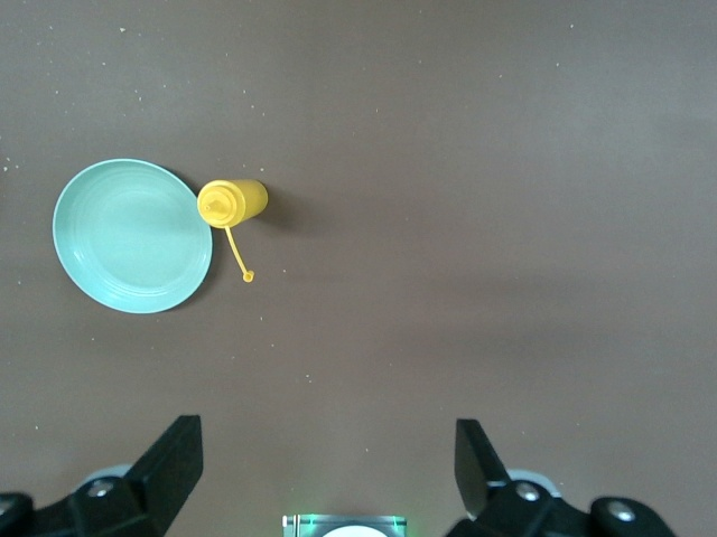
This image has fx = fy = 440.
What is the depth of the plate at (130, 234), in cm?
54.4
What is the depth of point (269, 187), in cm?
56.1
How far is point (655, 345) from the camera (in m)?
0.633
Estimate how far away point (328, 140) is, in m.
0.549
